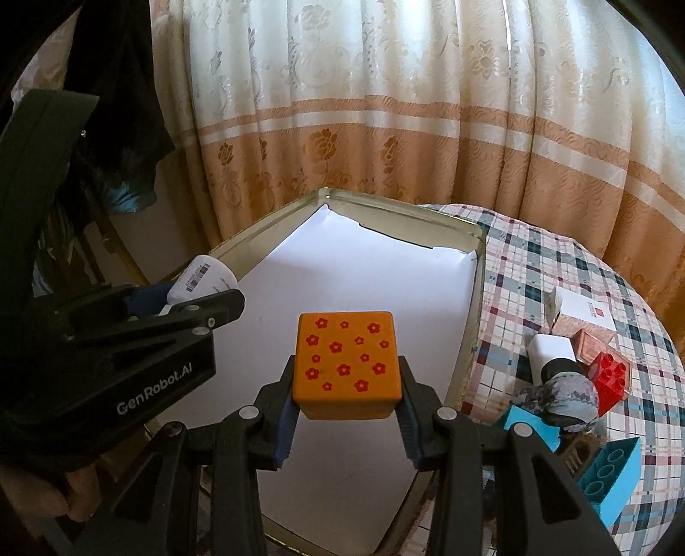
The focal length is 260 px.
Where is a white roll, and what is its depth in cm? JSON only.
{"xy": [552, 349], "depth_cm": 15.0}
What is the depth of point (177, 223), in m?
1.084
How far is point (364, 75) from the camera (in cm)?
36.6
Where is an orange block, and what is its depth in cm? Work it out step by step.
Location: (348, 364)
Endpoints: (294, 365), (399, 365)
Size in pixels = 399 - 294 = 105 px
True size ≈ 3.9 cm
Depth = focal length · true size / size in pixels = 260 · 3.9 / 105 = 9.7 cm
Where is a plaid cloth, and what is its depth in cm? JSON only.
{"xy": [552, 265], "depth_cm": 26.3}
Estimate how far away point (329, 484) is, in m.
0.110
